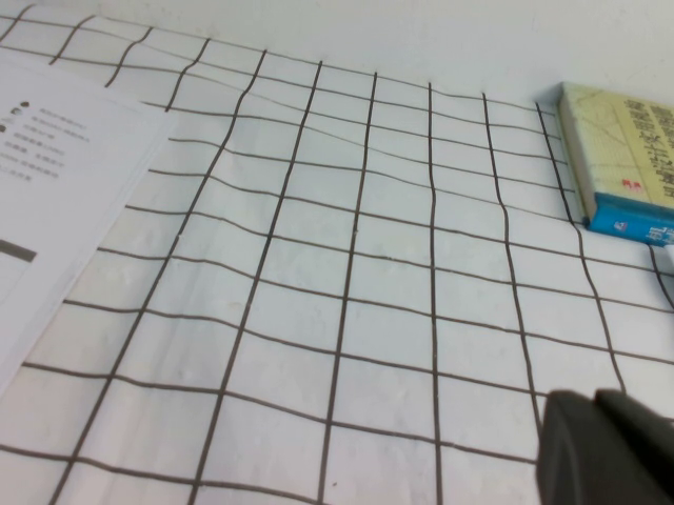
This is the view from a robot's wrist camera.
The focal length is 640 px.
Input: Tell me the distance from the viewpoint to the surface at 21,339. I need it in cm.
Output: ~28.3 cm
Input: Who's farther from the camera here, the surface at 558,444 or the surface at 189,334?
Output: The surface at 189,334
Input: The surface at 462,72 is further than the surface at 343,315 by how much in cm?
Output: ~22.0 cm
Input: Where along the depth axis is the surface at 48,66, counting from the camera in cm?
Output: ~45.5 cm
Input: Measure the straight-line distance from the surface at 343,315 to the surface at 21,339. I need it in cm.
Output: ~15.0 cm
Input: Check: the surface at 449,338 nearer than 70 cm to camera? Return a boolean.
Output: True
